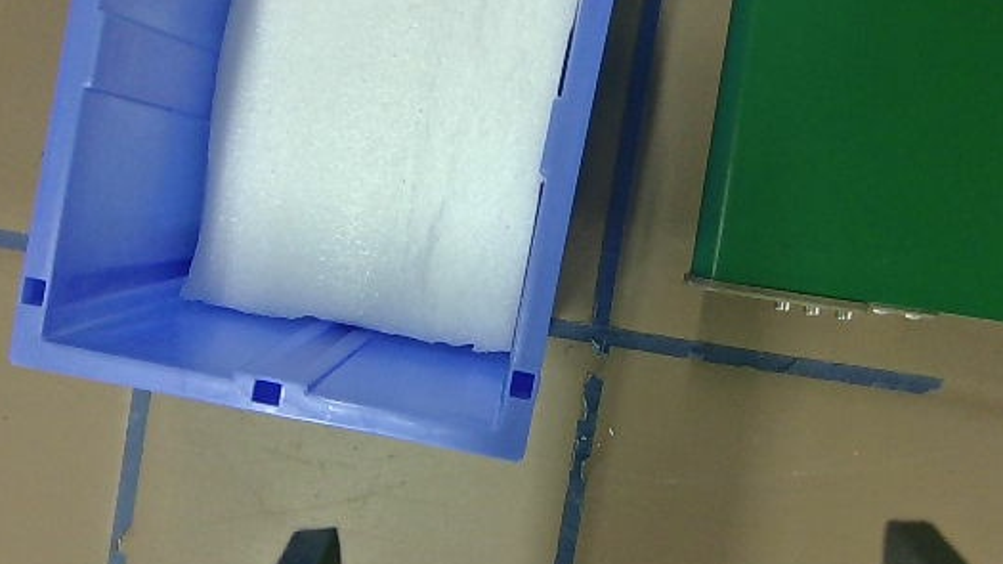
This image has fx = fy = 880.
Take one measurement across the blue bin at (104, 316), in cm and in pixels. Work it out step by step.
Real span ≈ 19.9 cm
Opposite edges: (69, 23), (587, 114)
Span in pixels = sqrt((587 - 69)^2 + (114 - 23)^2) = 526 px
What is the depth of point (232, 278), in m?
0.442
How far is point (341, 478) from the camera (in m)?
0.476
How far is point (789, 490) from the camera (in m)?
0.474
